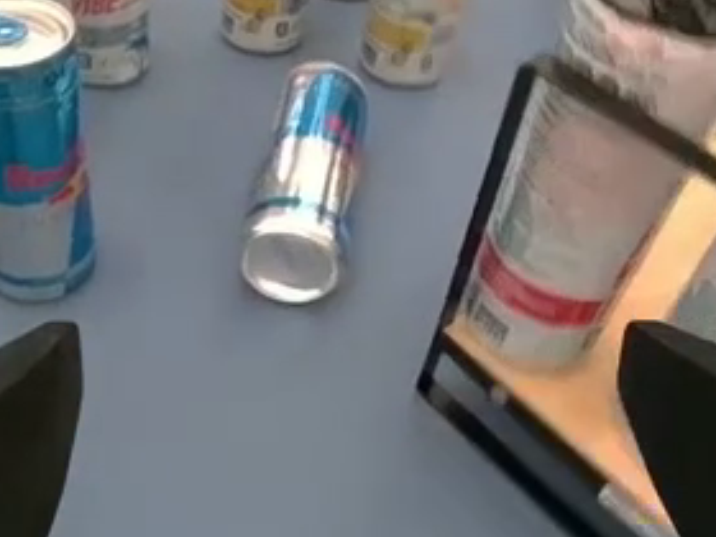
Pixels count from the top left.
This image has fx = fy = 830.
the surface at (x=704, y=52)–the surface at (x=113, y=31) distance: 332 millimetres.
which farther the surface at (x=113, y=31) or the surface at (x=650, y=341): The surface at (x=113, y=31).
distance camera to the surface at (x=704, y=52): 238 millimetres.
